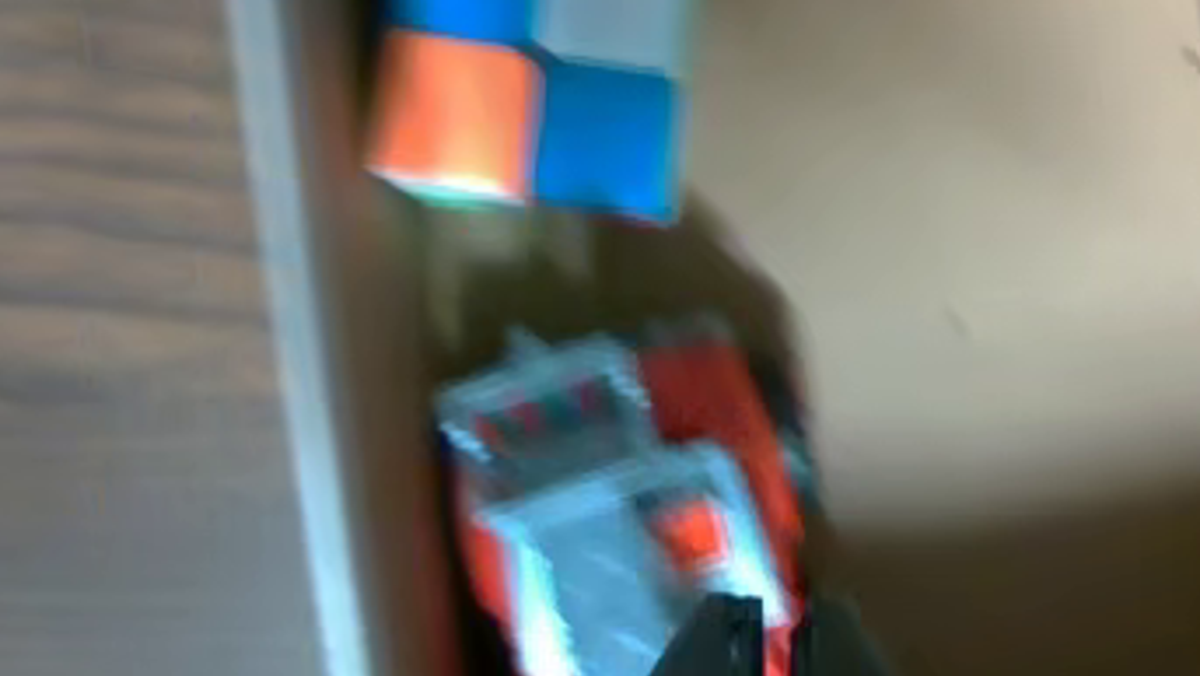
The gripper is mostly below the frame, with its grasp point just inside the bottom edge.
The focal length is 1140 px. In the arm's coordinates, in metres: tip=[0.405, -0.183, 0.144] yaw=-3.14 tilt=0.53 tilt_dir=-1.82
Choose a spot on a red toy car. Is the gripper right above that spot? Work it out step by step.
Red toy car: at (620, 537)
Spot straight below the gripper: (676, 505)
Gap right in the image ≈ -0.008 m
Gap up in the image ≈ -0.004 m
Image right, in the arm's axes = (cos(yaw), sin(yaw)) = (cos(-3.14), sin(-3.14)) = (-1.000, -0.002)
Image up, in the arm's axes = (-sin(yaw), cos(yaw)) = (0.002, -1.000)
Move = gap right × image right + gap up × image up = -0.008 × (-1.000, -0.002) + (-0.004) × (0.002, -1.000) = (0.008, 0.004) m
New position = tip + move = (0.405, -0.183) + (0.008, 0.004) = (0.413, -0.179) m
Distance to move = √(0.008² + 0.004²) = 0.009 m
Lined up (within 0.02 m)? 0.009 < 0.02, so yes
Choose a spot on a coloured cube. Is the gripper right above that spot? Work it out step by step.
Coloured cube: at (533, 54)
Spot straight below the gripper: (676, 505)
Gap right in the image ≈ -0.023 m
Gap up in the image ≈ 0.072 m
Image right, in the arm's axes = (cos(yaw), sin(yaw)) = (cos(-3.14), sin(-3.14)) = (-1.000, -0.002)
Image up, in the arm's axes = (-sin(yaw), cos(yaw)) = (0.002, -1.000)
Move = gap right × image right + gap up × image up = -0.023 × (-1.000, -0.002) + 0.072 × (0.002, -1.000) = (0.023, -0.072) m
New position = tip + move = (0.405, -0.183) + (0.023, -0.072) = (0.428, -0.255) m
Distance to move = √(0.023² + (-0.072)²) = 0.076 m
Lined up (within 0.02 m)? 0.076 ≥ 0.02, so no
